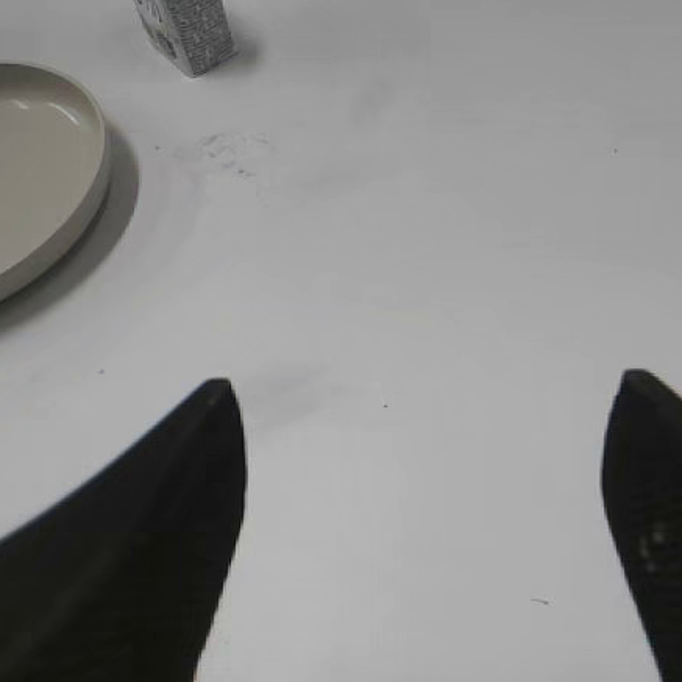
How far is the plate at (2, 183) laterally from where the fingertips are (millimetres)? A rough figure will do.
left: 250 mm
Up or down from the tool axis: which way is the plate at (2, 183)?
down
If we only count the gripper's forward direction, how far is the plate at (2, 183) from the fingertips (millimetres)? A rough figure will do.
about 356 mm
